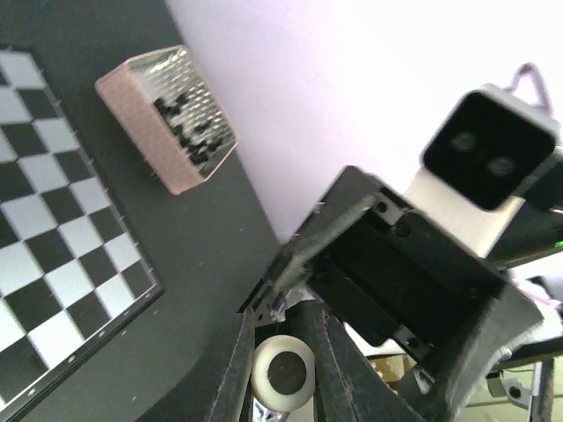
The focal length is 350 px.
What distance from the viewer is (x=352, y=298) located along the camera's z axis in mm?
175

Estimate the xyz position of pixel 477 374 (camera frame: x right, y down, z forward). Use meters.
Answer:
(0.058, 0.048, 0.102)

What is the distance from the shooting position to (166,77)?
54.1cm

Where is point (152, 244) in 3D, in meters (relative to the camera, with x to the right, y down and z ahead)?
(-0.153, 0.037, 0.403)

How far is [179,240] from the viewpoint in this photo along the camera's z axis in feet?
1.472

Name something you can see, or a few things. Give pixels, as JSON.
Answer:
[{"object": "pinkish tray", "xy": [165, 119]}]

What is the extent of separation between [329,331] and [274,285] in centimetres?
4.0

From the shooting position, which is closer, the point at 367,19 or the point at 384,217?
the point at 384,217

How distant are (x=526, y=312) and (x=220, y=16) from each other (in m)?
0.710

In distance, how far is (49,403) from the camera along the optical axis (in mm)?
258

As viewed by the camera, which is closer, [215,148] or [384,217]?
[384,217]

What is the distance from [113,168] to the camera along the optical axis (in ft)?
1.275

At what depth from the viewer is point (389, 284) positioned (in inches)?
6.78

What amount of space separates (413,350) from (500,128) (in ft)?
0.359

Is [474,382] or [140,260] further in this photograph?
[140,260]

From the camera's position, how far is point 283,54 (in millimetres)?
653

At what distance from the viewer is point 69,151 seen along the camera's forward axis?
1.072 ft

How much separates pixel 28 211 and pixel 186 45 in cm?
49.7
